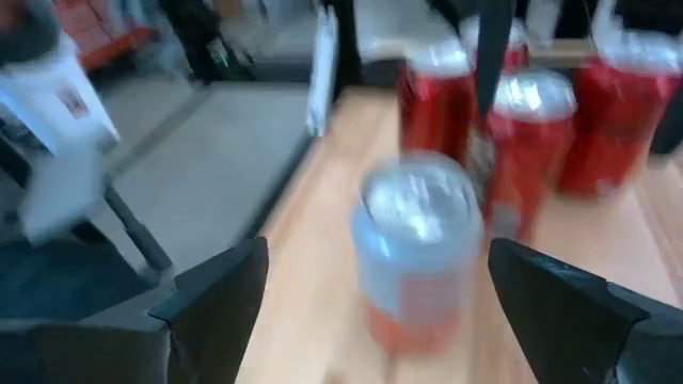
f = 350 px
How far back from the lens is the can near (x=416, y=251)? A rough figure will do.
15 cm.
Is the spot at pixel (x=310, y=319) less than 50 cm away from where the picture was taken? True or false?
True.
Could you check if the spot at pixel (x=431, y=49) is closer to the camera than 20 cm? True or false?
False.
